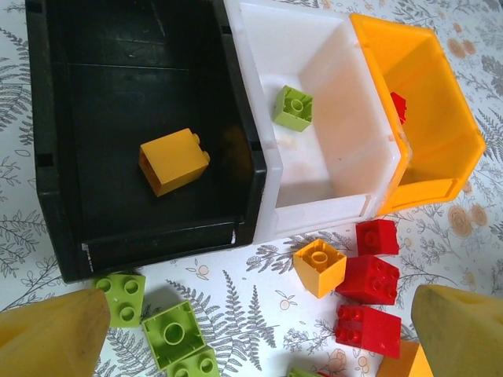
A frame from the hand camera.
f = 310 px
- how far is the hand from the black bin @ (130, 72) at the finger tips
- Estimated at 23.6 centimetres.
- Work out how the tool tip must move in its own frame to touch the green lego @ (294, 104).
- That's 3.6 centimetres to the right, 1.6 centimetres up and 23.5 centimetres forward.
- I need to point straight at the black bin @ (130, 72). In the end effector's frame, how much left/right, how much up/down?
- The in-plane displacement from the gripper axis to the black bin @ (130, 72) amounts to 10.8 centimetres to the left and 4.8 centimetres up.
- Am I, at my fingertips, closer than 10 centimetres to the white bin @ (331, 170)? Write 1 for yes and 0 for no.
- 0
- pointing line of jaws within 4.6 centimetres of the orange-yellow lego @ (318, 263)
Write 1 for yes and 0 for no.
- 0
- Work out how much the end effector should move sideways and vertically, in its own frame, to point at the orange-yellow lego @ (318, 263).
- The sideways and vertical offset from the gripper's axis to the orange-yellow lego @ (318, 263) is 5.1 centimetres to the right and 9.3 centimetres down.
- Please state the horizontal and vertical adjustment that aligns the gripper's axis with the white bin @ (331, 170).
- The sideways and vertical offset from the gripper's axis to the white bin @ (331, 170) is 7.4 centimetres to the right and 4.4 centimetres down.
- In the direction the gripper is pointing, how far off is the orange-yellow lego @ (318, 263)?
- Still 13.0 centimetres.
